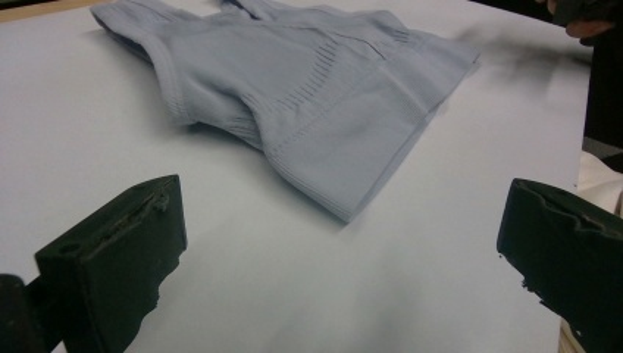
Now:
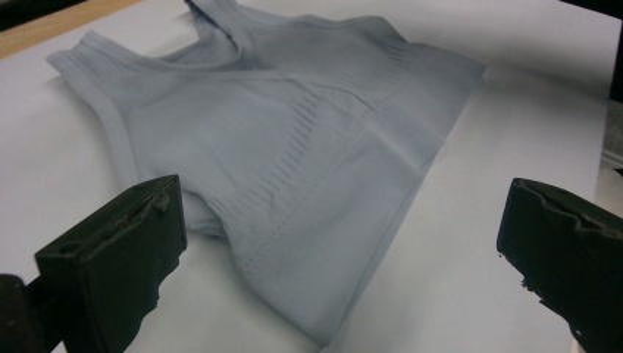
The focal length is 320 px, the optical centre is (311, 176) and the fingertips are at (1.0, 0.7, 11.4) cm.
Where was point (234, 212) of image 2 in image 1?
[265, 109]
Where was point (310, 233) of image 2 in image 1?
[331, 137]
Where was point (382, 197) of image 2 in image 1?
[393, 126]
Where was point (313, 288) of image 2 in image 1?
[334, 177]
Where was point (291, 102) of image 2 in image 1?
[313, 45]
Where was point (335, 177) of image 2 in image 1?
[353, 101]
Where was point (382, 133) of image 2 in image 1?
[394, 76]
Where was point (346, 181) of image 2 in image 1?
[362, 106]
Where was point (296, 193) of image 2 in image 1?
[318, 106]
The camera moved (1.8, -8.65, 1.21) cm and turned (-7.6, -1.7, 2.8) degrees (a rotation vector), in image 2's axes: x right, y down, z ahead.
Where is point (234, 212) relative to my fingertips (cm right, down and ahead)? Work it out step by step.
In image 1: (265, 109)
Lens distortion: small
Without the rotation = (265, 109) rotated by (7.6, 1.7, -2.8) degrees = (269, 66)
Shift in y = 66 - 212 = -146 px
Pixels from centre = 66 - 176 = -110 px
Depth = (focal length * move down - pixels from centre * move ahead) / shift = (320 * (-8.65) - (-110) * 1.21) / (-146) = (-2768 - (-133.1)) / (-146) = -2634.9 / (-146) = 18.0 cm
Right of the camera = (x - centre x) * depth / focal length = (234 - 311) * 18.0 / 320 = -4.3 cm
Down from the camera = (y - centre y) * depth / focal length = (212 - 176) * 18.0 / 320 = 2.0 cm
Offset = (right, down, depth) - fingertips = (-4.3, 2.0, 18.0) - (1.0, 0.7, 11.4) = (-5.3, 1.3, 6.6) cm
Between the fingers? no
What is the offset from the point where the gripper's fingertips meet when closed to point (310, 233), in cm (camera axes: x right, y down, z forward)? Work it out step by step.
In image 1: (331, 137)
Lens distortion: small
Without the rotation = (331, 137) rotated by (7.6, 1.7, -2.8) degrees = (338, 92)
Shift in y = 92 - 233 = -141 px
Pixels from centre = 92 - 176 = -84 px
Depth = (focal length * move down - pixels from centre * move ahead) / shift = (320 * (-8.65) - (-84) * 1.21) / (-141) = (-2768 - (-101.64)) / (-141) = -2666.36 / (-141) = 18.9 cm
Right of the camera = (x - centre x) * depth / focal length = (310 - 311) * 18.9 / 320 = -0.1 cm
Down from the camera = (y - centre y) * depth / focal length = (233 - 176) * 18.9 / 320 = 3.4 cm
Offset = (right, down, depth) - fingertips = (-0.1, 3.4, 18.9) - (1.0, 0.7, 11.4) = (-1.1, 2.7, 7.5) cm
Between the fingers? no
